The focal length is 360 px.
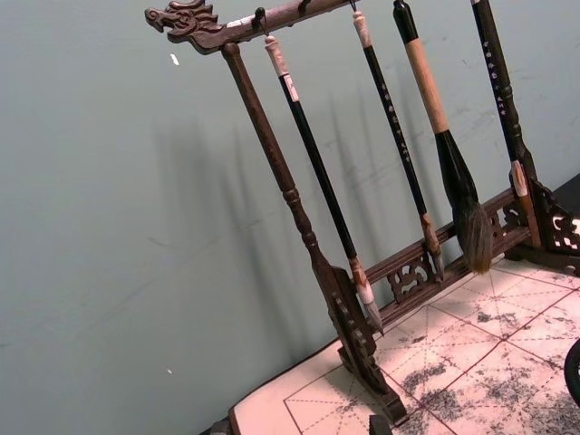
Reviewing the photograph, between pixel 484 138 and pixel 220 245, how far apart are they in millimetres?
436

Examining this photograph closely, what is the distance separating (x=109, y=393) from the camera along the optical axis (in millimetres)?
418

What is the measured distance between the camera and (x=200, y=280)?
0.440 m

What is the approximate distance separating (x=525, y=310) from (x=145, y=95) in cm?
48.8

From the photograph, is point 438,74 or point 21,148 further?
point 438,74

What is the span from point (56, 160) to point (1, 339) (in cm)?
20.0

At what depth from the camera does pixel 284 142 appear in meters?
0.450

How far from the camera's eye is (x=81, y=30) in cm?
36.7

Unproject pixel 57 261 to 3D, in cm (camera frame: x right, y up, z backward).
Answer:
(-25.5, -5.4, -38.6)

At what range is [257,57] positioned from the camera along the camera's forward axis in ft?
1.383

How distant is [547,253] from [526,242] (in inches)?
1.03

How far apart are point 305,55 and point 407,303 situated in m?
0.319

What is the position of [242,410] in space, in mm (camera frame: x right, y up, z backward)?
(-60, -240, -431)

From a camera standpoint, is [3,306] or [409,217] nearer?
[3,306]

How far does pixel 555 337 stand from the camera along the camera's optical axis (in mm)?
357

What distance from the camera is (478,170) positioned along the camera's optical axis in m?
0.561

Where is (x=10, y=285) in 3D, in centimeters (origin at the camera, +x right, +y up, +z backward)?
(-29.7, -7.8, -37.4)

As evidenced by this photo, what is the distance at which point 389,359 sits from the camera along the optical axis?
41.3 cm

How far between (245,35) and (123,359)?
38.0cm

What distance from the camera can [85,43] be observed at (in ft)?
1.205
